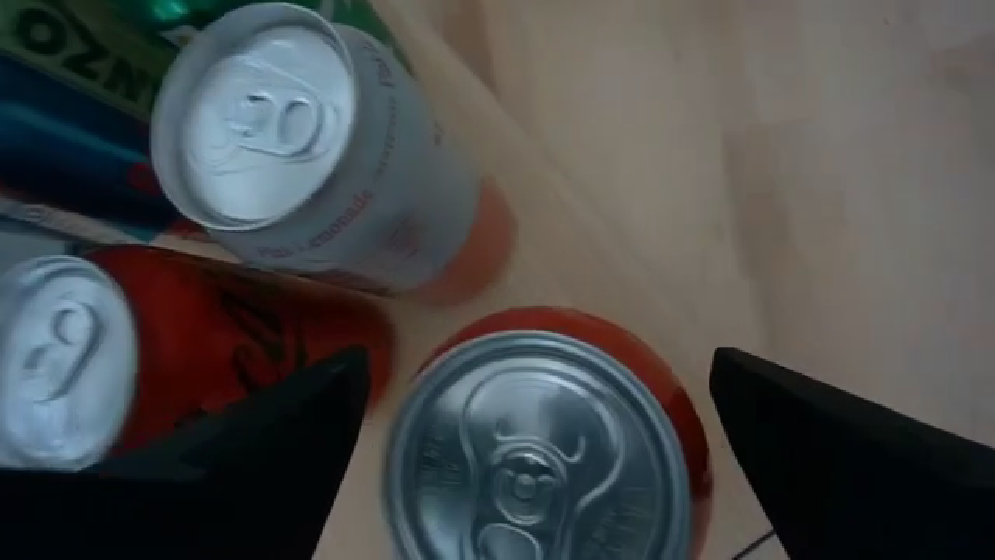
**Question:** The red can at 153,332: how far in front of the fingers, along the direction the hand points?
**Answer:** Approx. 0.3 in.

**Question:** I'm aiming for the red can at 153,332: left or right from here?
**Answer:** Confirmed: left.

